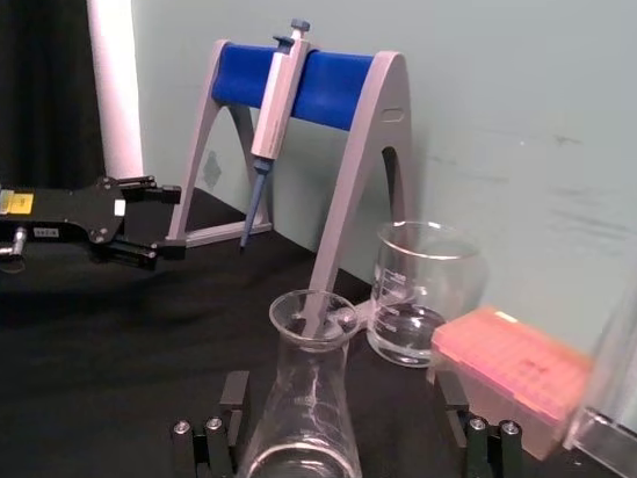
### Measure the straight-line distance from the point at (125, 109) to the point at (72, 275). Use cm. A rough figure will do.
~63 centimeters

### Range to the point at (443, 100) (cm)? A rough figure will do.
~46 centimeters

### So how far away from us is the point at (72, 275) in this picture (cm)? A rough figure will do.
~53 centimeters

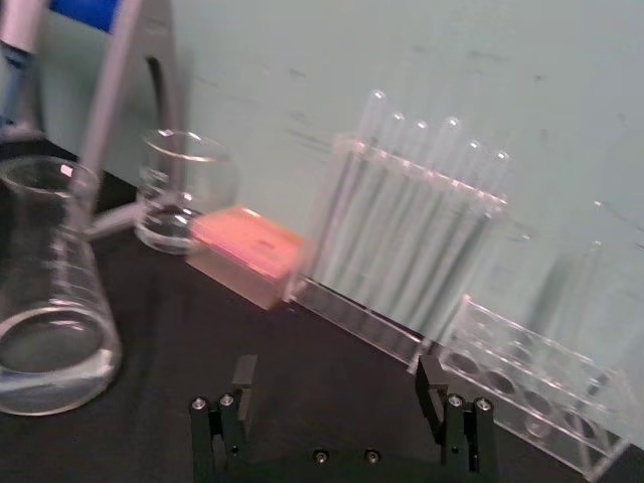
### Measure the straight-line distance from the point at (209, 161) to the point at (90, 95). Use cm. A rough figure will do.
~30 centimeters

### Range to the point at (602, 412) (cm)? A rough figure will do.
~37 centimeters

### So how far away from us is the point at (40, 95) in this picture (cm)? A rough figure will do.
~61 centimeters

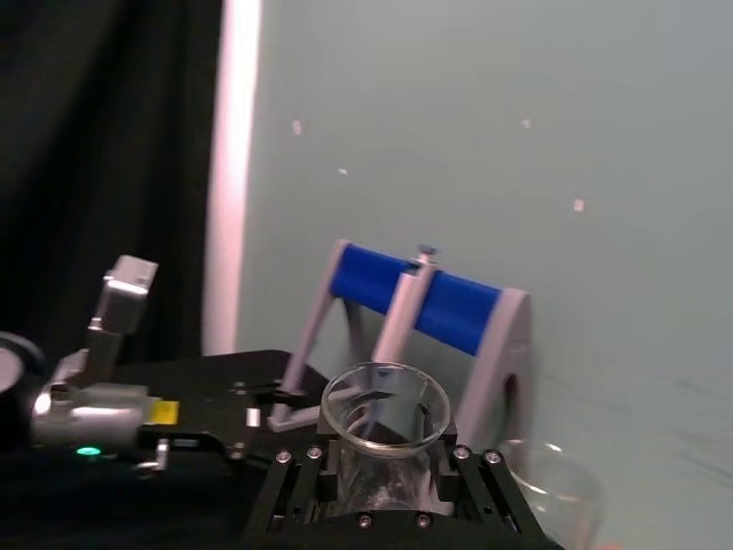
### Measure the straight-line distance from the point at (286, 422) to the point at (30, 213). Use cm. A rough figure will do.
~66 centimeters

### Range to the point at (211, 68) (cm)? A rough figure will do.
~97 centimeters

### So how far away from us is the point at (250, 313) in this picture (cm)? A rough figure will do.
~109 centimeters

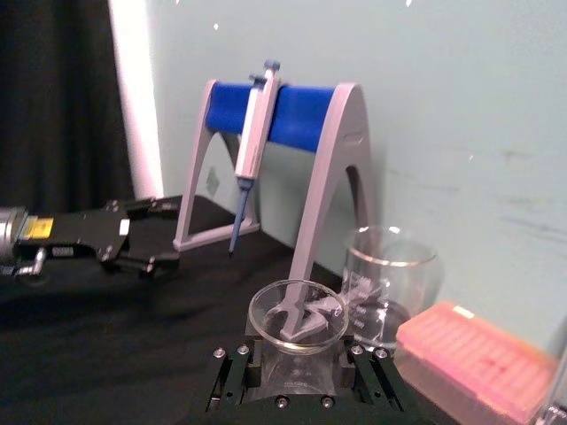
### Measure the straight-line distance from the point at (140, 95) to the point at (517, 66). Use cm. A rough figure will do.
~94 centimeters

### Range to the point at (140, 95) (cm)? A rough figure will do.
~98 centimeters

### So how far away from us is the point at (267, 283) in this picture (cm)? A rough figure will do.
~50 centimeters

